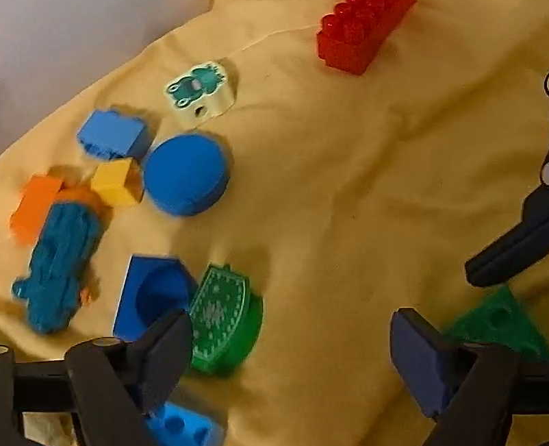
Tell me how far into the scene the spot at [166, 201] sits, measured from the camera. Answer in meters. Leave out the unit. 0.213
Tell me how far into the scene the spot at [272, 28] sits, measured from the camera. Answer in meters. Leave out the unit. 0.263
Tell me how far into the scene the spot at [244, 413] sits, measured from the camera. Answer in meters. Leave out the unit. 0.171
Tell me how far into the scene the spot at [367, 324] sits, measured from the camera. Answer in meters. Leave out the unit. 0.178
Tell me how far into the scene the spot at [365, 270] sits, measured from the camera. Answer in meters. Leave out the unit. 0.189
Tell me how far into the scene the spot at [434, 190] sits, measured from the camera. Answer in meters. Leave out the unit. 0.200
